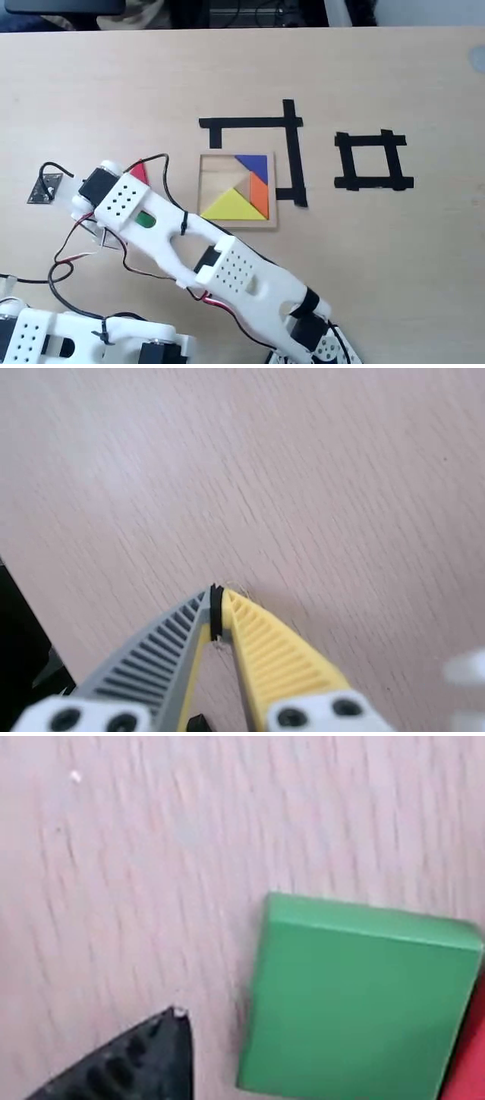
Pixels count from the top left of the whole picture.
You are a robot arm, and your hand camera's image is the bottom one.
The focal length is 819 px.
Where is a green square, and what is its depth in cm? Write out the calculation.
Location: (361, 1003)
Edges: (248, 988), (460, 1025)
Size in pixels = sqrt((460 - 248)**2 + (1025 - 988)**2) = 215 px
Physical size ~ 3.6 cm
Distance = focal length * physical size / size in pixels = 819 * 3.6 / 215 = 13.7 cm
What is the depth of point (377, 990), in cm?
13.6
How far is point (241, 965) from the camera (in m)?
0.144
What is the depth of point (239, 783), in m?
0.130
